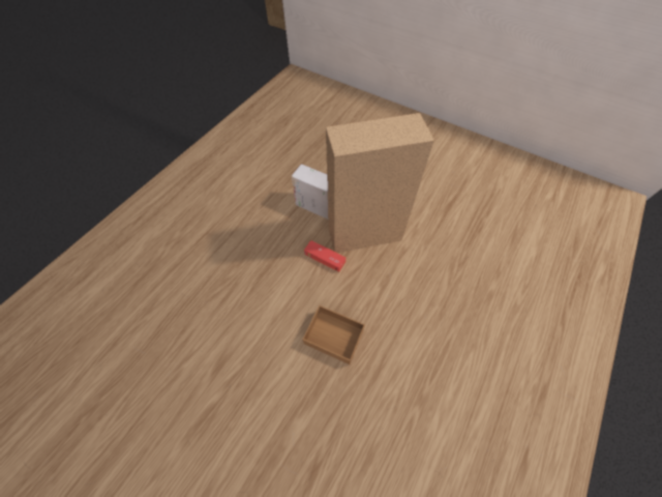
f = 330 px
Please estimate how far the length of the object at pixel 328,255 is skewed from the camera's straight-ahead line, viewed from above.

59°

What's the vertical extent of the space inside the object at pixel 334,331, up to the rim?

3 centimetres

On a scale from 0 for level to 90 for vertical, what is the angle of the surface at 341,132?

0°

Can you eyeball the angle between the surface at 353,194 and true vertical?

0°

